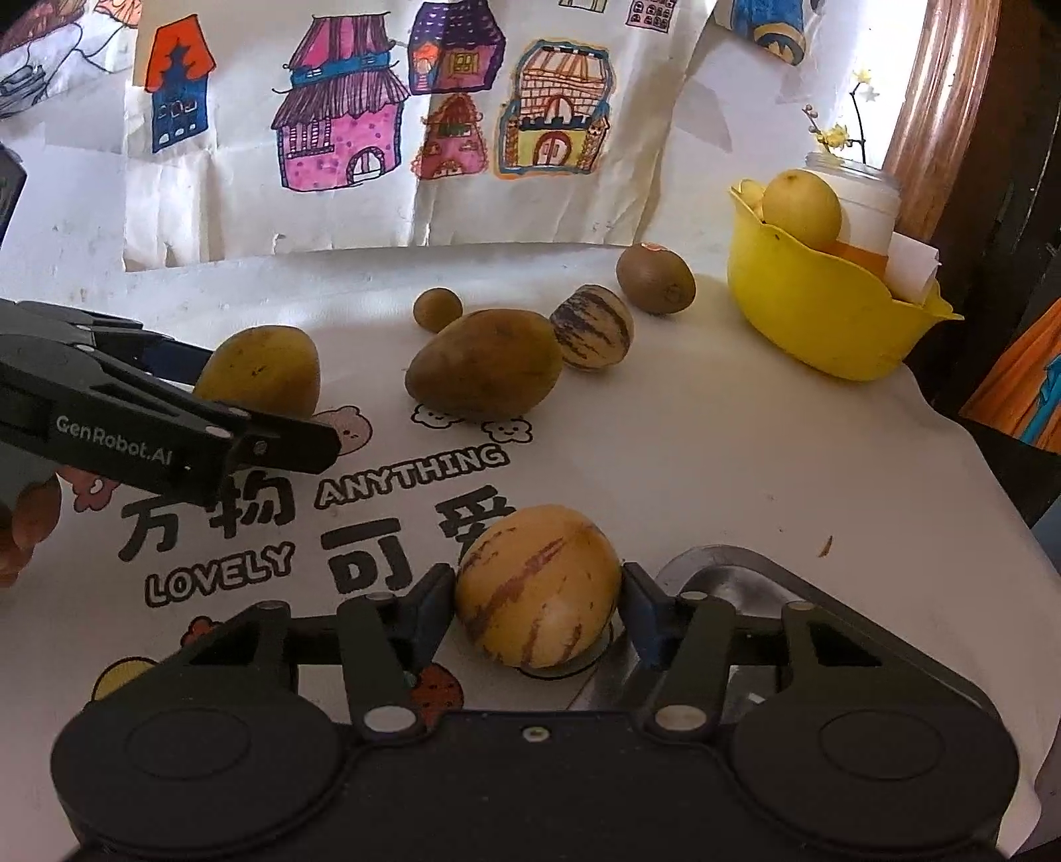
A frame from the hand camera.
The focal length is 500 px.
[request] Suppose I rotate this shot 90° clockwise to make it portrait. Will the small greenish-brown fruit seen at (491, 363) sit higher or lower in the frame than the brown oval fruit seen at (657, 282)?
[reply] higher
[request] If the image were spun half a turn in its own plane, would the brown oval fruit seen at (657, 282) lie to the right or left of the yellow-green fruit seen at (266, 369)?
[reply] left
